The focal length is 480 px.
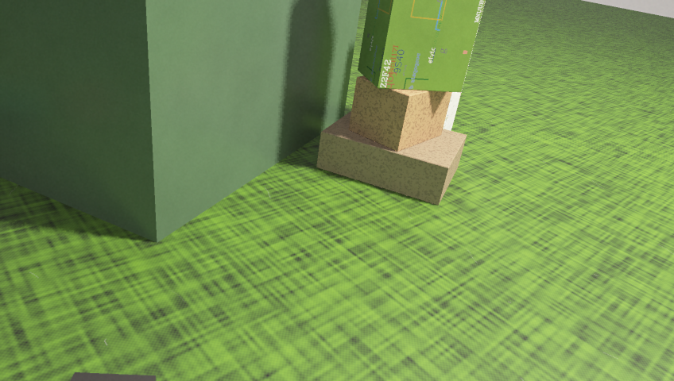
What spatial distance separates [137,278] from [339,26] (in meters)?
0.39

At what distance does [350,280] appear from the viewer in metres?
0.38

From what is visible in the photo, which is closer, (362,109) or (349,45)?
(362,109)

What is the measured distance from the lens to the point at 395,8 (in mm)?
445

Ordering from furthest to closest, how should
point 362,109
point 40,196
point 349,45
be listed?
point 349,45 → point 362,109 → point 40,196

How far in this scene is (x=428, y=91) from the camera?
19.64 inches

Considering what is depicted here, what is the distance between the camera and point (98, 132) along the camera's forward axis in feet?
1.19

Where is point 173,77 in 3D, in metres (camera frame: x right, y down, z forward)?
(-0.116, -0.081, 0.344)

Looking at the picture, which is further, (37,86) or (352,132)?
(352,132)

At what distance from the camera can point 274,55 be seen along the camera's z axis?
0.46 meters

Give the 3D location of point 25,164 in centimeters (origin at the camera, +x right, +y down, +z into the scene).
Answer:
(-26.7, -2.2, 41.5)

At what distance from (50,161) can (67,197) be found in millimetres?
32

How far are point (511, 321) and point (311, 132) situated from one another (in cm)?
34.1

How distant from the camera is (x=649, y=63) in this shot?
1.58 metres

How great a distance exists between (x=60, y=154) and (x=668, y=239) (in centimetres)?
59.1

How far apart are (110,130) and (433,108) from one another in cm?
32.1

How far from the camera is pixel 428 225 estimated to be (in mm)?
466

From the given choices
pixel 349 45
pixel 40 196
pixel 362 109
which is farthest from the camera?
pixel 349 45

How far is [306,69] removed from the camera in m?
0.54

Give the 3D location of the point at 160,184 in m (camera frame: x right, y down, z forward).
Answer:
(-0.134, -0.005, 0.367)

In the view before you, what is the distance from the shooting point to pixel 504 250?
446 millimetres

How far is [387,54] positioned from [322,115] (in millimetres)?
175
